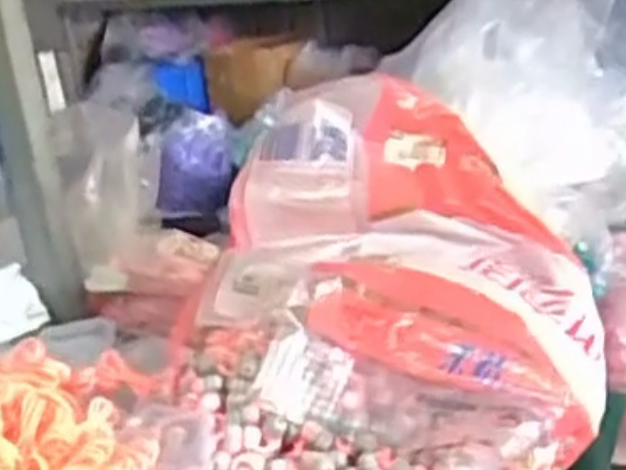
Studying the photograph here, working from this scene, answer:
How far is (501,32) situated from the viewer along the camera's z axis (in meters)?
1.068

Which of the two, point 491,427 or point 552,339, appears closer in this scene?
point 491,427

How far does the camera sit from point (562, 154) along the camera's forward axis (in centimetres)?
105.6

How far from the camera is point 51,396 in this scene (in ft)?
2.145

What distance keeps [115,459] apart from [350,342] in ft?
0.505

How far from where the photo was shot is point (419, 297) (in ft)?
2.229

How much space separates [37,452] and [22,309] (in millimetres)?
292

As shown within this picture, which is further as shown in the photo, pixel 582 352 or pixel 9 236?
pixel 9 236

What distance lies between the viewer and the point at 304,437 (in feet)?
2.139

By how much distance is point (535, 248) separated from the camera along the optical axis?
29.98 inches

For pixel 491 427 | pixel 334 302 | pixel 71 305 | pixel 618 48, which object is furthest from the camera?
pixel 618 48

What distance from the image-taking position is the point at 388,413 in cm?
66.1

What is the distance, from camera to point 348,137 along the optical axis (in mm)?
775

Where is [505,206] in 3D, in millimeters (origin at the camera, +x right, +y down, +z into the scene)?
(137, -21, 770)

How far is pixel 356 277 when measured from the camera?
0.686m

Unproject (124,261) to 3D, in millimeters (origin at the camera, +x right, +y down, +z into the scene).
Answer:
(-163, 24, 965)

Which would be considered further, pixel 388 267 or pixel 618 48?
pixel 618 48

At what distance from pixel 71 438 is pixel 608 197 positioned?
2.137 ft

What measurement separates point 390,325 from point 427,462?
86mm

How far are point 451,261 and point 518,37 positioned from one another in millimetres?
424

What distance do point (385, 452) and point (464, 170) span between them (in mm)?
231

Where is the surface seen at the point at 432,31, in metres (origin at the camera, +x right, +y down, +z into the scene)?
(0.115, -0.195, 1.049)

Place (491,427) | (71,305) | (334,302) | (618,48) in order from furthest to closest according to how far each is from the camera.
(618,48) > (71,305) > (334,302) > (491,427)
